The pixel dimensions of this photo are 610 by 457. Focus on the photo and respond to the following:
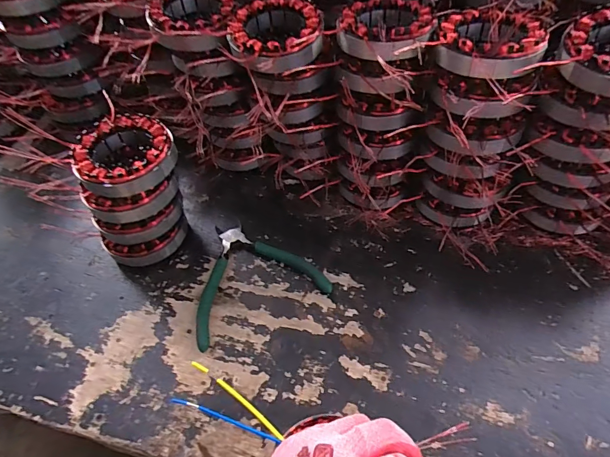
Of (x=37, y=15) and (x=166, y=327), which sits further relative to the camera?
(x=37, y=15)

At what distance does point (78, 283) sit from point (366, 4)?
404 millimetres

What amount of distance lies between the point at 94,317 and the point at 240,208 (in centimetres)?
18.9

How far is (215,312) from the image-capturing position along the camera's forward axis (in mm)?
382

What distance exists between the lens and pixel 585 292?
35.9cm

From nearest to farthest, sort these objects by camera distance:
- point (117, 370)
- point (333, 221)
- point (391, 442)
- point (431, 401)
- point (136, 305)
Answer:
1. point (391, 442)
2. point (431, 401)
3. point (117, 370)
4. point (136, 305)
5. point (333, 221)

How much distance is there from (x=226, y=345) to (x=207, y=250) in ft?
0.388

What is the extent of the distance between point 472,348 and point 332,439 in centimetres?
17.1

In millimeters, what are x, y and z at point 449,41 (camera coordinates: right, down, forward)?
(116, -150, 305)

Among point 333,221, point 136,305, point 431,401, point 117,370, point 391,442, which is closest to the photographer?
point 391,442

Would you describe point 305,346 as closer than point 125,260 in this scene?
Yes

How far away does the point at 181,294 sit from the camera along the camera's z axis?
0.399 meters

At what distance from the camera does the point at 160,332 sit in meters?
0.373

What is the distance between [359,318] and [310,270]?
0.072m

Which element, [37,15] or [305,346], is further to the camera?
[37,15]

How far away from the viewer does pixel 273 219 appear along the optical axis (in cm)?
45.4

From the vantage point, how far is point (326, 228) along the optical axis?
1.439ft

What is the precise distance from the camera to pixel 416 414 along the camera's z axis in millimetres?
310

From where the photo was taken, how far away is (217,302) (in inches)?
15.31

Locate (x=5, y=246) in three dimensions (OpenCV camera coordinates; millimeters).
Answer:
(-351, 21, 460)

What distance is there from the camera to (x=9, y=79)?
1.689 feet

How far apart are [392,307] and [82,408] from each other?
290 millimetres

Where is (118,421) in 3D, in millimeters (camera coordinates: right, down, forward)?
(-156, 162, 325)
